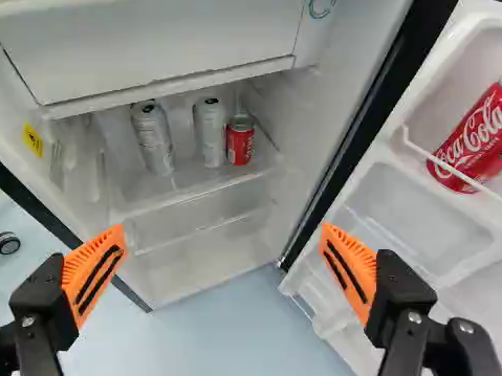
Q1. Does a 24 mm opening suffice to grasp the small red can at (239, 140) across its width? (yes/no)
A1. no

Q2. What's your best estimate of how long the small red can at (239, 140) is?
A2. Approximately 108 mm.

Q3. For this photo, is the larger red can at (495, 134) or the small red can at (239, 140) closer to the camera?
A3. The larger red can is closer.

